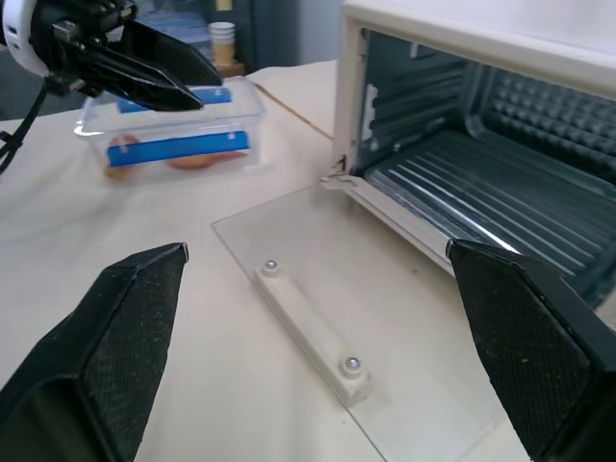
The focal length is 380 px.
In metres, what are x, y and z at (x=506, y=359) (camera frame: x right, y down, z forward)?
(0.041, 0.026, 0.075)

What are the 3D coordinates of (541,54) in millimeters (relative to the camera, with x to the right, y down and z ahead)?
(128, -94, 201)

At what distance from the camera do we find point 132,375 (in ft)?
0.227

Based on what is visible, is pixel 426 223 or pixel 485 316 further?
pixel 426 223

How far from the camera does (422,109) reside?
0.383 m

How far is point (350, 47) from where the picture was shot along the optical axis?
0.302 meters

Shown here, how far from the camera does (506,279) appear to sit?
75 mm

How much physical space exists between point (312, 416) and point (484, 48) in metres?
0.247

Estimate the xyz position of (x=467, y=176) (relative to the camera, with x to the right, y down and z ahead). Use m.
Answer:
(0.161, -0.052, 0.369)

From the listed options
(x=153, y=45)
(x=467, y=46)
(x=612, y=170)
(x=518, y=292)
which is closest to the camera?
(x=518, y=292)

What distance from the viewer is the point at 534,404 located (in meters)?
0.066

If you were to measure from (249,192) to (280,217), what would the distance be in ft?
0.181

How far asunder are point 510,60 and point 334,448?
9.78 inches

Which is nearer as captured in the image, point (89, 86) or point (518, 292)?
point (518, 292)

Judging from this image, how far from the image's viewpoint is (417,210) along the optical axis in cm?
32.7

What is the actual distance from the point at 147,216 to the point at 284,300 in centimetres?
19.2

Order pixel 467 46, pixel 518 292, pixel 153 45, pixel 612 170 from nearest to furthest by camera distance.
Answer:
pixel 518 292, pixel 467 46, pixel 153 45, pixel 612 170

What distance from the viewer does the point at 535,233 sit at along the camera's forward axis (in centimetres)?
30.6

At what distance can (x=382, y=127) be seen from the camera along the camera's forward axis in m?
0.362

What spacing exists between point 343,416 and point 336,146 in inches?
9.11

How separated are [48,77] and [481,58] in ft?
0.939

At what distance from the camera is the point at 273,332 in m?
0.283

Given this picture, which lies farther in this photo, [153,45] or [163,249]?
[153,45]
